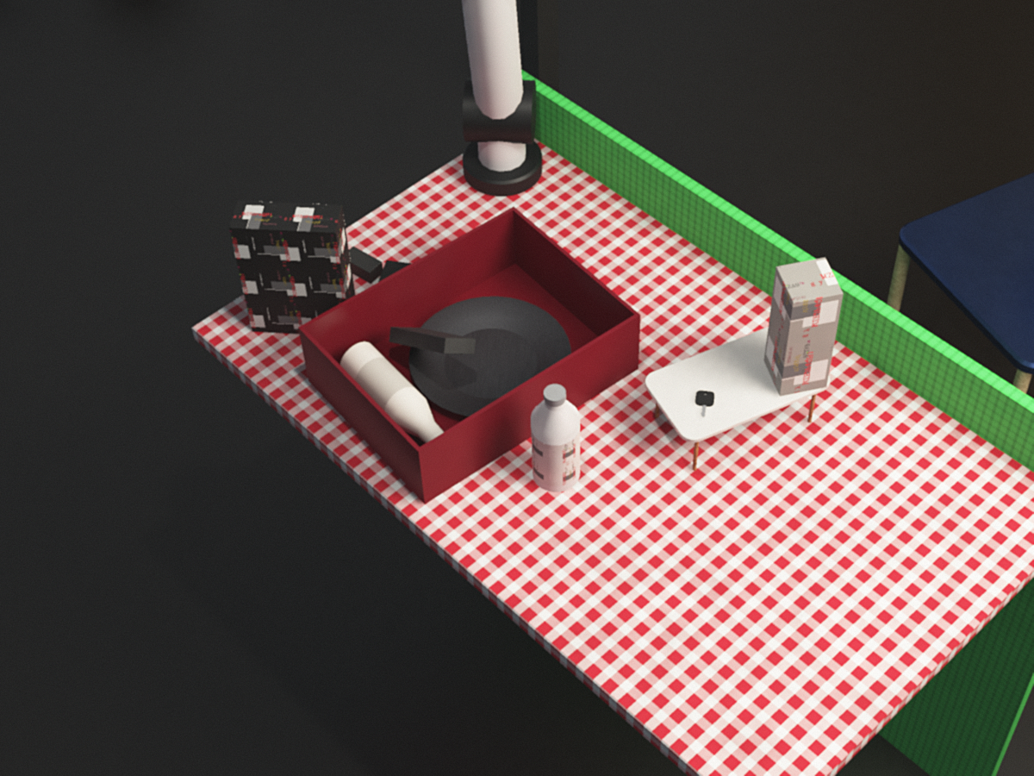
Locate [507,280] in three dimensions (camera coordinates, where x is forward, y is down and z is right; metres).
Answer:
(2.596, -0.170, -0.014)

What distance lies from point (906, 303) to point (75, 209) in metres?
2.042

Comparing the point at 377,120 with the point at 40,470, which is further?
the point at 377,120

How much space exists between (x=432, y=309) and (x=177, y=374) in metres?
1.322

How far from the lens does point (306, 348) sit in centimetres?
240.3

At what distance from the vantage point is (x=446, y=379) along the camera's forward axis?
2458 millimetres

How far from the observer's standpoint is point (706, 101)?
14.029 ft

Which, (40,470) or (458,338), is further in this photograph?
(40,470)

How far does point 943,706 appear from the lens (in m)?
2.849

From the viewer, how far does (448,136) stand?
4214mm

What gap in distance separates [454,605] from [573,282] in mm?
1017

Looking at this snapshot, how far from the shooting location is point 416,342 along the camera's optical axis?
7.879 feet

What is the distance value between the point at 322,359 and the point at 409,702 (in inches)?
39.98

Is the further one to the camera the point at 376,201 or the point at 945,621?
the point at 376,201

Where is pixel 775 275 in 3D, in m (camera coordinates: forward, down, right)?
(2.219, -0.153, 0.352)

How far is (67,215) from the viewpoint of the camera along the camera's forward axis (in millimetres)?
4061

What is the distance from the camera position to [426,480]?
2283 mm
